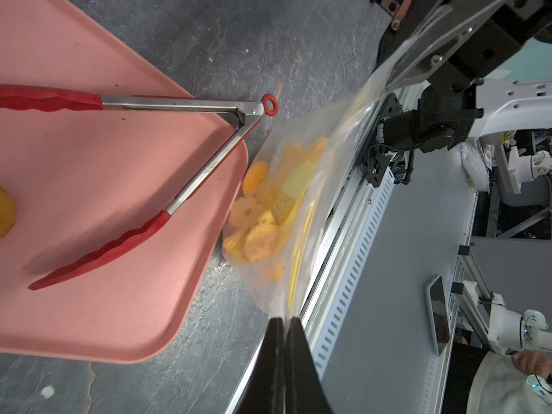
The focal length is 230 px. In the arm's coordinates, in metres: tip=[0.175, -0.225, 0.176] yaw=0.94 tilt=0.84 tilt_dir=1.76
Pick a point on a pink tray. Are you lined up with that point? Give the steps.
Pink tray: at (91, 170)
Going straight down, the gripper lands at: (182, 272)
Offset right in the image ~ -0.073 m
Offset up in the image ~ 0.083 m
Image right, in the arm's axes = (cos(yaw), sin(yaw)) = (cos(0.94), sin(0.94)) = (0.590, 0.808)
Image up, in the arm's axes = (-sin(yaw), cos(yaw)) = (-0.808, 0.590)
Move = offset right * image right + offset up * image up = -0.073 * (0.590, 0.808) + 0.083 * (-0.808, 0.590) = (-0.110, -0.010) m
Target = tip + move = (0.175, -0.225) + (-0.110, -0.010) = (0.065, -0.235) m
Distance to move = sqrt((-0.110)**2 + (-0.010)**2) = 0.110 m
Lined up (within 0.02 m)? 0.110 >= 0.02, so no
